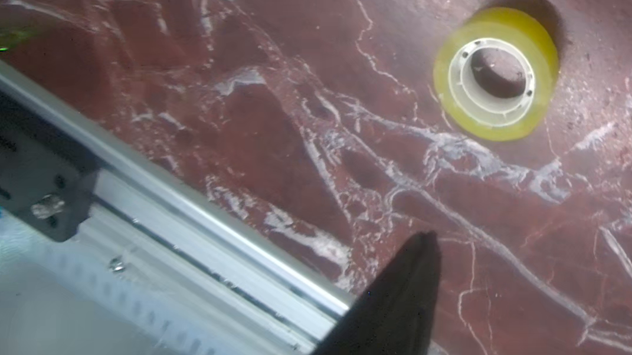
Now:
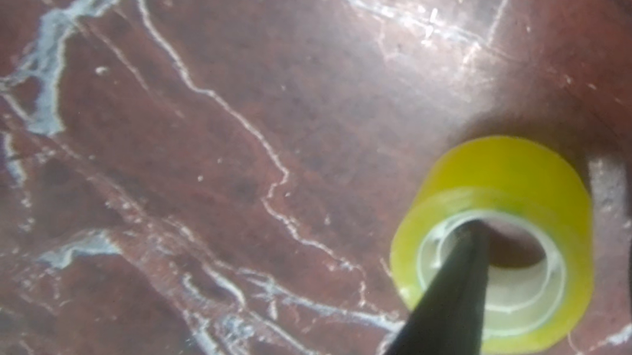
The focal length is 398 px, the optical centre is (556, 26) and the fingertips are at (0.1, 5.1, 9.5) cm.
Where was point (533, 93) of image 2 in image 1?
out of view
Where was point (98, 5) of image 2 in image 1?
out of view
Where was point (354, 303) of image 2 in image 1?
[410, 119]
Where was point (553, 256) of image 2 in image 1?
[529, 74]
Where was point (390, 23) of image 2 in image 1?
out of view
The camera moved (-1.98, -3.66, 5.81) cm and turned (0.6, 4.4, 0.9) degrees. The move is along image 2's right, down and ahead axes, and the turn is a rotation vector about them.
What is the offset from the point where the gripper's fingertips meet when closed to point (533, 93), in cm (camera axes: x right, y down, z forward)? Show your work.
Match in image 1: out of view, so can't triangulate
Estimated depth: about 9.7 cm
Right of the camera = (x - centre x) * depth / focal length = (533 - 556) * 9.7 / 398 = -0.6 cm
Down from the camera = (y - centre y) * depth / focal length = (93 - 26) * 9.7 / 398 = 1.6 cm
Offset = (right, down, depth) - fingertips = (-0.6, 1.6, 9.7) - (0.1, 5.1, 9.5) = (-0.7, -3.5, 0.2) cm
Would the fingertips close on that exact spot? no
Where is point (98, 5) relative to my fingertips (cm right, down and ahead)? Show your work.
Match in image 1: out of view, so can't triangulate
Estimated depth: about 9.9 cm
Right of the camera = (x - centre x) * depth / focal length = (98 - 556) * 9.9 / 398 = -11.4 cm
Down from the camera = (y - centre y) * depth / focal length = (5 - 26) * 9.9 / 398 = -0.5 cm
Offset = (right, down, depth) - fingertips = (-11.4, -0.5, 9.9) - (0.1, 5.1, 9.5) = (-11.5, -5.6, 0.4) cm
Would the fingertips close on that exact spot? no
